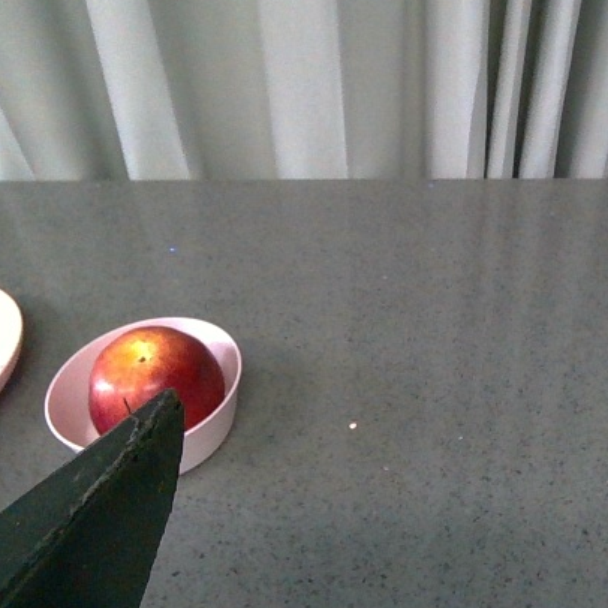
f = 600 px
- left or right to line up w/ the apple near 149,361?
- left
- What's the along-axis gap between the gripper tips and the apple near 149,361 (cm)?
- 19.5cm
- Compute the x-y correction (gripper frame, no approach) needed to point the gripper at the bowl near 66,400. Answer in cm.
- 20.9cm left, then 19.0cm down
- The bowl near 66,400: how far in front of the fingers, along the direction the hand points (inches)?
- 8.2in
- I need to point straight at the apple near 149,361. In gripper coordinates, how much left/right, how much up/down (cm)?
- 14.2cm left, then 14.7cm down
